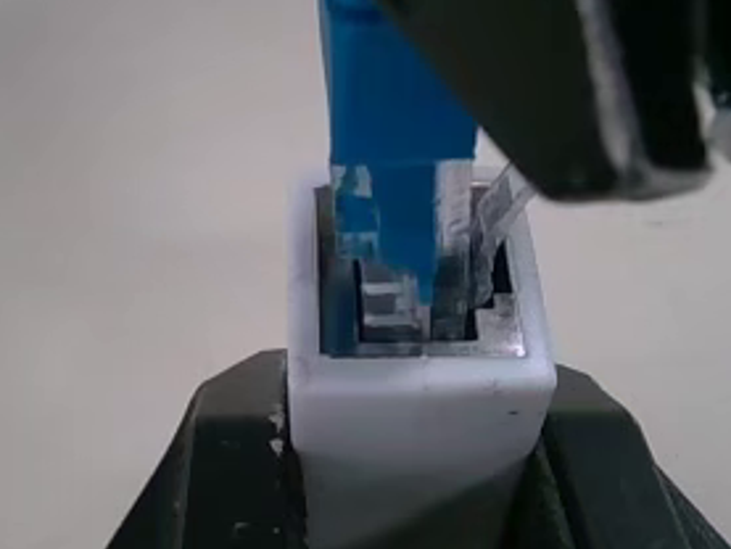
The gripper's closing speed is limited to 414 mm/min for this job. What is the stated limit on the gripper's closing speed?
414 mm/min
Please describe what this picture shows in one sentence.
A blue cable with a clear plastic plug is at the opening of a white boxy connector, which is held between black gripper fingers.
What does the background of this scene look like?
The background is a plain, pale grey surface.
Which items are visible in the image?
White boxy connector, blue cable, clear plug, black gripper parts
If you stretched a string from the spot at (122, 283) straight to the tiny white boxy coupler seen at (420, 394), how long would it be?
It's about 0.047 m.
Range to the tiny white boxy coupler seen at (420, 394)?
The depth is 0.071 m.
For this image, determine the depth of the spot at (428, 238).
0.068 m, roughly.
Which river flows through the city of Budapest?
The Danube
